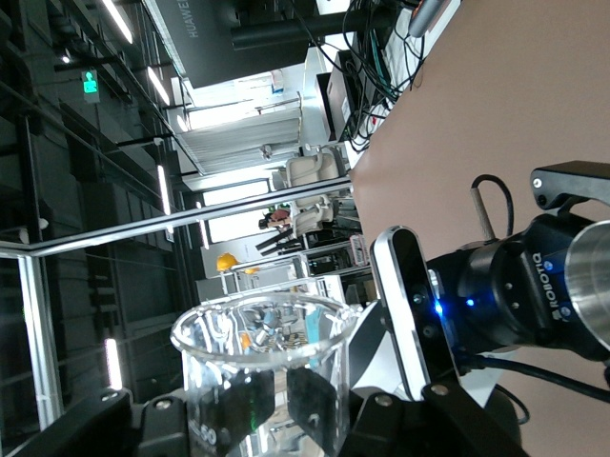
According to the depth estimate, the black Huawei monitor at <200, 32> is 77.2 cm from the camera.
